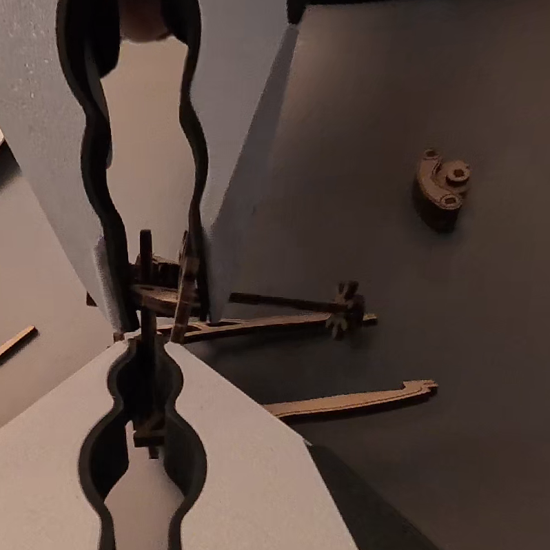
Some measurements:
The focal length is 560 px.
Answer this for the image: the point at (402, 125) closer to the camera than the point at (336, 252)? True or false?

False.

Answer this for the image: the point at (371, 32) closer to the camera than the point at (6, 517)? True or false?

False.

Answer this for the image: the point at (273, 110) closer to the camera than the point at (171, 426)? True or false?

False.

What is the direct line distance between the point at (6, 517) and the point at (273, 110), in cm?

10.1 cm.

